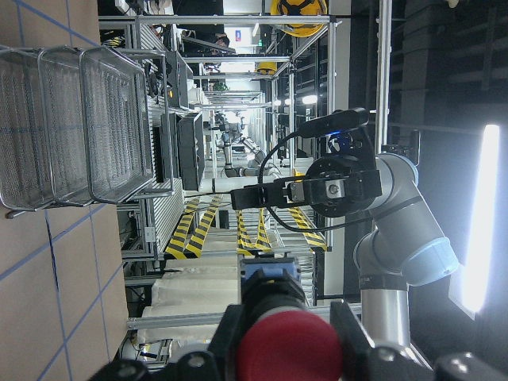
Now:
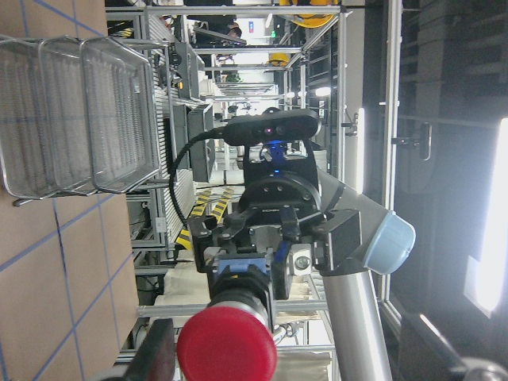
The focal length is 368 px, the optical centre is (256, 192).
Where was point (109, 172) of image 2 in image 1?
[104, 182]
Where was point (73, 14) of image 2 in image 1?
[65, 23]
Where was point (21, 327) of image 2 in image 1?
[14, 343]
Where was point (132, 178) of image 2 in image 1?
[127, 187]
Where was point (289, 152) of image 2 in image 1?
moved
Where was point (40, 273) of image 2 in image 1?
[33, 286]
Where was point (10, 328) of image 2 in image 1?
[3, 344]
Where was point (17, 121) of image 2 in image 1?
[11, 132]
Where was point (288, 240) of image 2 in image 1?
moved
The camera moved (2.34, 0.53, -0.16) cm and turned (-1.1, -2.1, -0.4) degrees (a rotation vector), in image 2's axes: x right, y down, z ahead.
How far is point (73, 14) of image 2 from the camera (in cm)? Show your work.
In image 1: (65, 23)
Lens distortion: small
Without the rotation = (65, 23) rotated by (1.1, 2.1, 0.4) degrees = (81, 16)
Shift in x = 81 − 73 = 8 px, too small to triangulate
Depth ≈ 90.7 cm
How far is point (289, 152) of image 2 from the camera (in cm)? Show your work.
In image 1: it moved, so can't triangulate
Depth ≈ 35.1 cm
